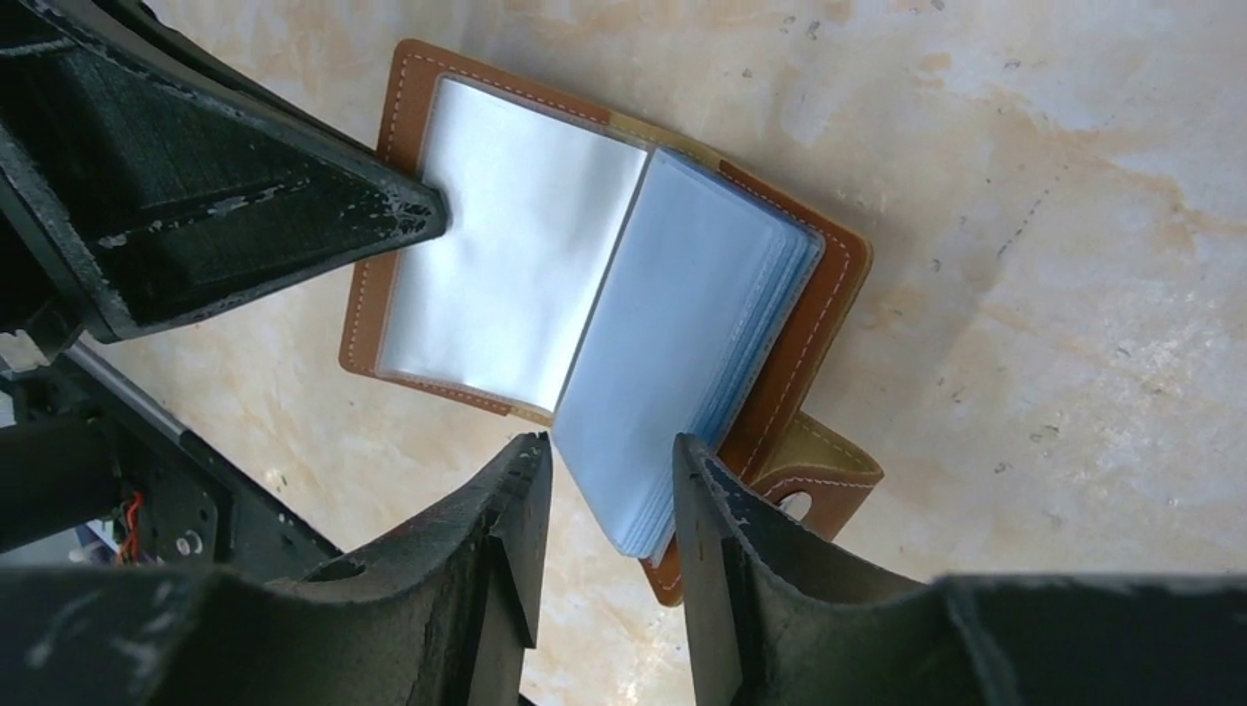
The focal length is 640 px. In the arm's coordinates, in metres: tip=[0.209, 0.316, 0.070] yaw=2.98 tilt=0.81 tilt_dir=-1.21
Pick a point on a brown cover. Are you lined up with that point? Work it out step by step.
Brown cover: pixel (824, 469)
Spot straight below the gripper: (633, 429)
Offset right in the image ≈ 0.047 m
Offset up in the image ≈ -0.001 m
Image right, in the arm's axes = (cos(yaw), sin(yaw)) = (cos(2.98), sin(2.98)) = (-0.987, 0.161)
Image up, in the arm's axes = (-sin(yaw), cos(yaw)) = (-0.161, -0.987)
Move = offset right × image right + offset up × image up = 0.047 × (-0.987, 0.161) + (-0.001) × (-0.161, -0.987) = (-0.046, 0.009) m
New position = tip + move = (0.209, 0.316) + (-0.046, 0.009) = (0.163, 0.325) m
Distance to move = √((-0.046)² + 0.009²) = 0.047 m
Lined up (within 0.02 m)? 0.047 ≥ 0.02, so no
